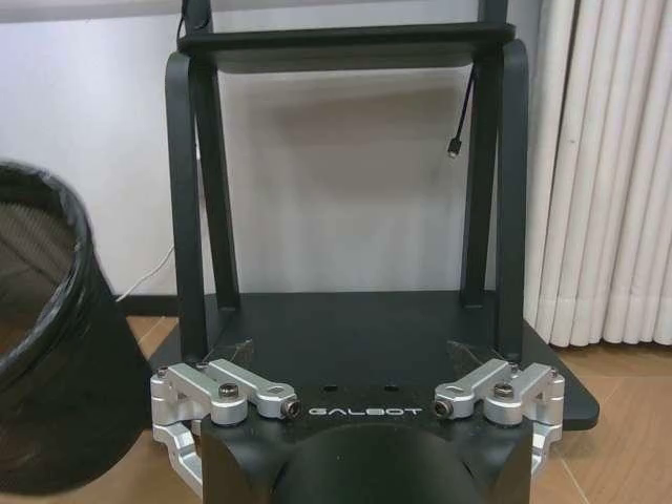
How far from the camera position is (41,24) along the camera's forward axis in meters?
0.872

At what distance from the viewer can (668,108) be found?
2.275 feet

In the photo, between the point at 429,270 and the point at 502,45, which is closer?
the point at 502,45

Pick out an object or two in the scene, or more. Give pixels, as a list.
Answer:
- bin (53,348)
- linkages (273,398)

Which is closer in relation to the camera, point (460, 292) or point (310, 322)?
point (310, 322)

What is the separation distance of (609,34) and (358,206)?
0.540 metres

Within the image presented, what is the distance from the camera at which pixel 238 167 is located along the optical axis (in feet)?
3.064

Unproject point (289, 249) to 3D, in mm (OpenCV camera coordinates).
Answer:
(-98, -15, 983)

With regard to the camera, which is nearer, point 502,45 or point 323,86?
point 502,45

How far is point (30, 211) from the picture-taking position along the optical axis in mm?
357

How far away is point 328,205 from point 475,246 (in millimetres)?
333

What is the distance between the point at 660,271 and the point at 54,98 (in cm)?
131.6

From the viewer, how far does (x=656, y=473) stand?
56.2 centimetres

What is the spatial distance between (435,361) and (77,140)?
0.918 metres

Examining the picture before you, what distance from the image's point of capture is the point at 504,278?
64.6cm

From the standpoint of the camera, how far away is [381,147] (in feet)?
2.941

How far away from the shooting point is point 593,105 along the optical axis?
69.7 centimetres

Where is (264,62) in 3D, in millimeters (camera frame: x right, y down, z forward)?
(-113, -328, 696)
